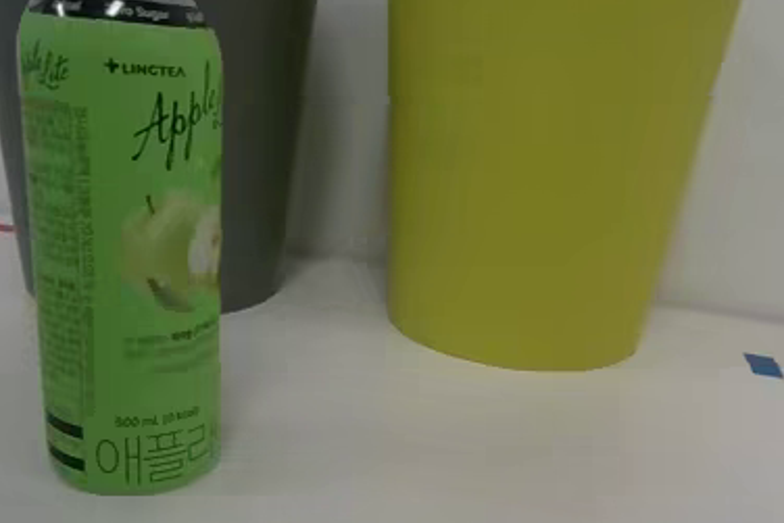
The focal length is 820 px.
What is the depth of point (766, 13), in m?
0.52
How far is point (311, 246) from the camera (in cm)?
63.1
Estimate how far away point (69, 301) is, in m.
0.27
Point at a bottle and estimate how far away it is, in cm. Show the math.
Pixel: (121, 96)
Edge pixels: (27, 176), (219, 166)
Size in pixels = √((219 - 27)² + (176 - 166)²) = 192 px
True size ≈ 5.9 cm
Depth = focal length × true size / size in pixels = 820 × 5.9 / 192 = 25.2 cm
